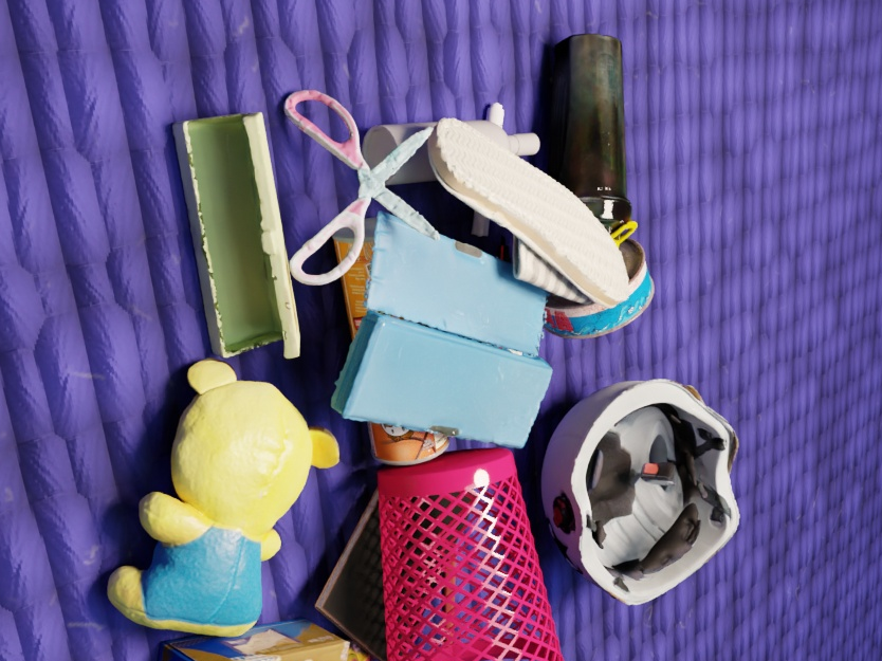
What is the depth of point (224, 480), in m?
0.734
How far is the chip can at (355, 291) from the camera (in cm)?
88.1
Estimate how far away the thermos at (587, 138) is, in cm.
102.4
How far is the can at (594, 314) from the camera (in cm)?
105.0
